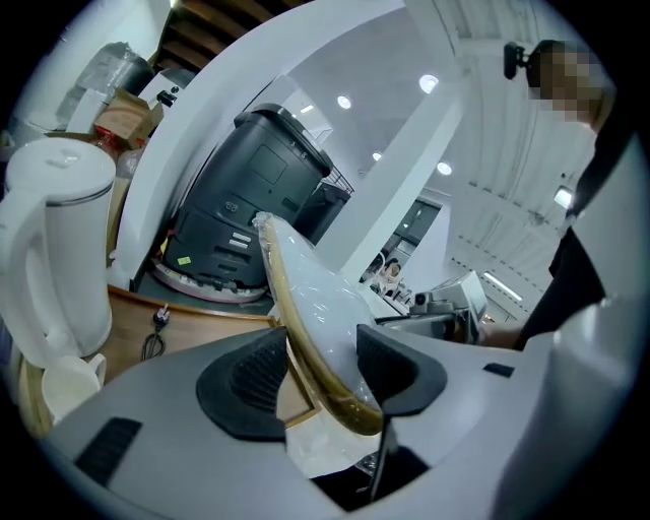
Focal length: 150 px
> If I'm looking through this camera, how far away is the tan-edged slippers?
approx. 109 millimeters
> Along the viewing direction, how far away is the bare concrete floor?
bare concrete floor not found
